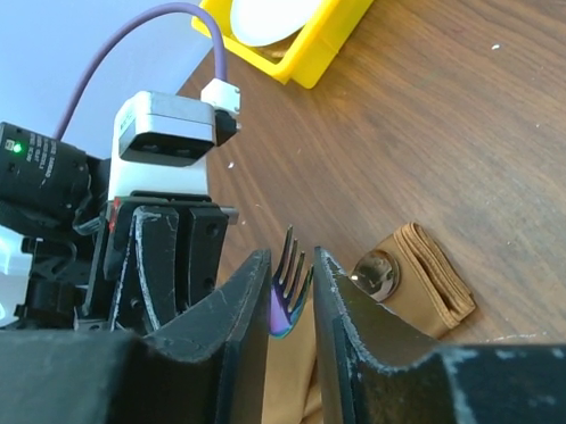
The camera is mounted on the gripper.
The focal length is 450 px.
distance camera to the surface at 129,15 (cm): 62.8
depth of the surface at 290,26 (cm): 49.0
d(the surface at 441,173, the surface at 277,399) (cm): 23.7
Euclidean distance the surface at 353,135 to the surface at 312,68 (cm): 9.7
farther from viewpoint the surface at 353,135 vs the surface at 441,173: surface at 353,135
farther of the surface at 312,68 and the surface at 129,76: surface at 129,76
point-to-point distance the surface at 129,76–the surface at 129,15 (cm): 9.3
